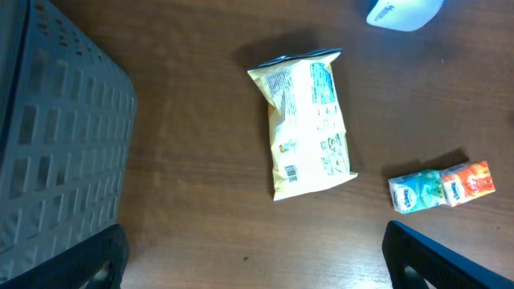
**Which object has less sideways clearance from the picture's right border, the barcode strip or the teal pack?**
the teal pack

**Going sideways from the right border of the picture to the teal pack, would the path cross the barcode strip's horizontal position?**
no

